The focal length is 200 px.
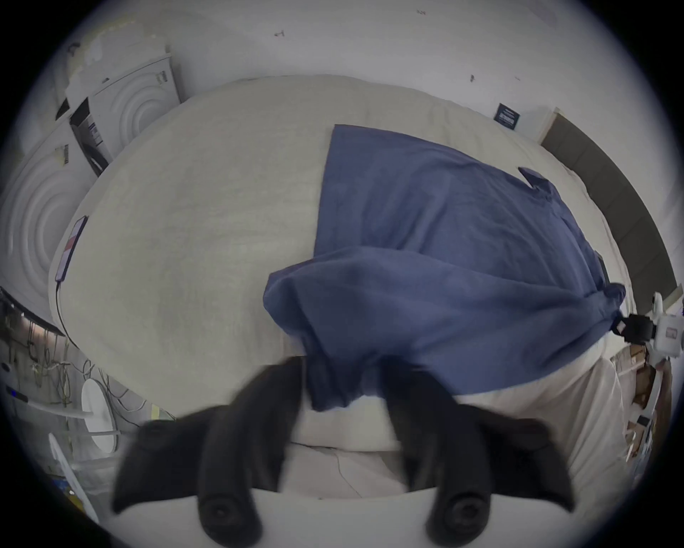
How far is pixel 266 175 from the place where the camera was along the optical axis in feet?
0.730

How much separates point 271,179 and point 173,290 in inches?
6.52

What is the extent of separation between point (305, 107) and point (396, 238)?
399 mm

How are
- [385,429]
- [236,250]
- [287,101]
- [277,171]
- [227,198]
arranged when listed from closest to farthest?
[385,429] < [236,250] < [227,198] < [277,171] < [287,101]

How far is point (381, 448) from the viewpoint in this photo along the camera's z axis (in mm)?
129

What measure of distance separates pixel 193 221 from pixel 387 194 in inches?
8.61

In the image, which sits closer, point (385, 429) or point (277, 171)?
point (385, 429)

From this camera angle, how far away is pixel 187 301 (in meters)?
0.146

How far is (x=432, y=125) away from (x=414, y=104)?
187 millimetres

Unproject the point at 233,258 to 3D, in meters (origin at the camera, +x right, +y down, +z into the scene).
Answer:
(-0.099, -0.015, 0.168)

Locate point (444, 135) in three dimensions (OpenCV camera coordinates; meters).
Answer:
(0.218, -0.299, 0.333)

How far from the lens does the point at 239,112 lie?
13.27 inches

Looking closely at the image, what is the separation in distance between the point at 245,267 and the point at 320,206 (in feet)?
0.316

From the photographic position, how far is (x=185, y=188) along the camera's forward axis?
0.691 feet

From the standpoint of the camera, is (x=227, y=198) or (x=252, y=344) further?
(x=227, y=198)

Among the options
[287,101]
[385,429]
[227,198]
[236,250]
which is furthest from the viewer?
[287,101]

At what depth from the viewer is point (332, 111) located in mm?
332

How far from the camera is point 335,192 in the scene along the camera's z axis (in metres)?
0.208

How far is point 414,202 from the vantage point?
0.199 m

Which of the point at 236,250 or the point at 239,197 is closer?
the point at 236,250

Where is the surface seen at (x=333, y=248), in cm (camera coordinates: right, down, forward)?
(-0.8, -2.4, 17.8)

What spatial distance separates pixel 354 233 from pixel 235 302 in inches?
4.61

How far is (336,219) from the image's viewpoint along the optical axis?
0.188 metres
